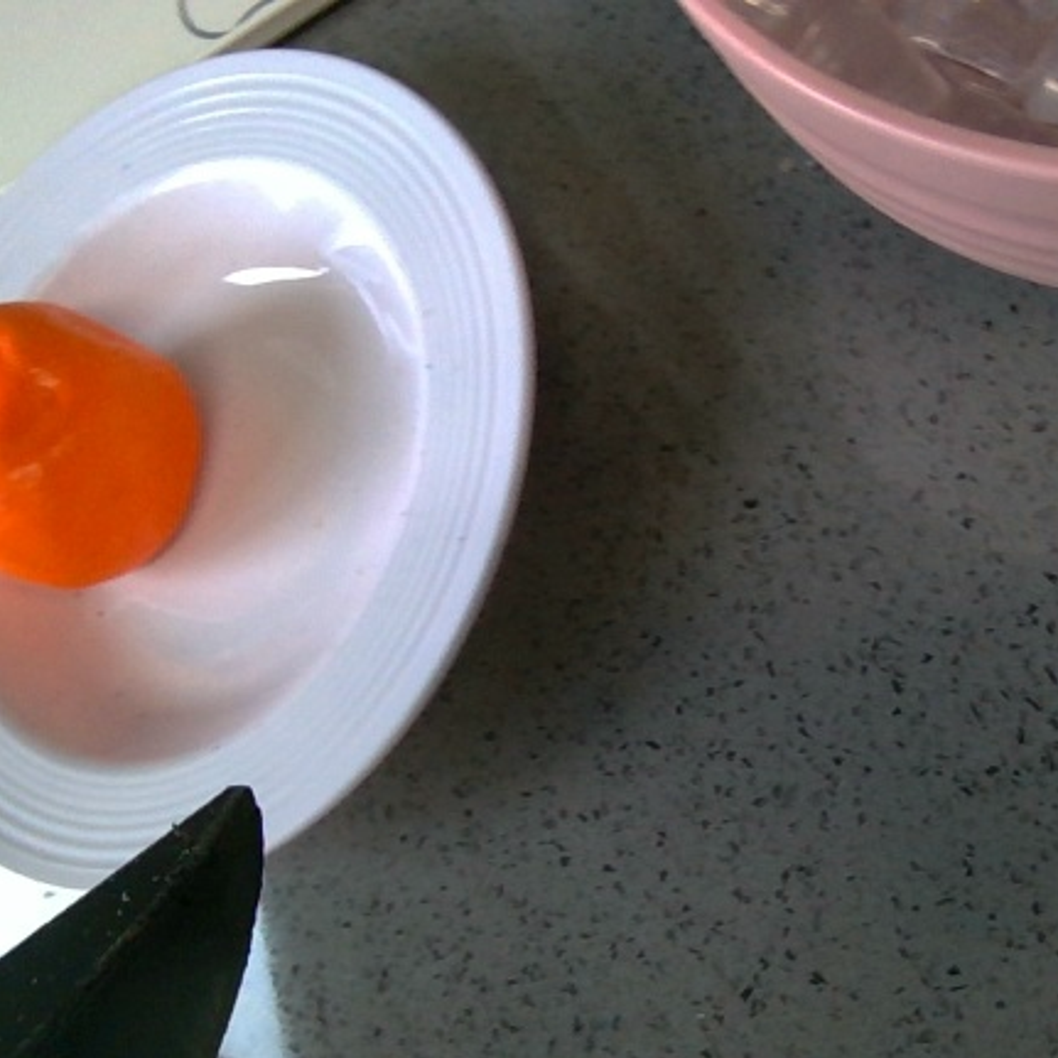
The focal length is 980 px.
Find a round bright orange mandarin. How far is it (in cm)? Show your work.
Location: (42, 428)
Edge pixels: (6, 574), (82, 315)
Apparent size = sqrt((82 - 6)^2 + (574 - 315)^2) = 270 px
Physical size: about 6.8 cm
Distance from the camera = focal length * physical size / apparent size = 980 * 6.8 / 270 = 24.7 cm
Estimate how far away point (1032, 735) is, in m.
0.185
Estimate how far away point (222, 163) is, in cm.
26.3
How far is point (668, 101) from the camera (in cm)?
24.3
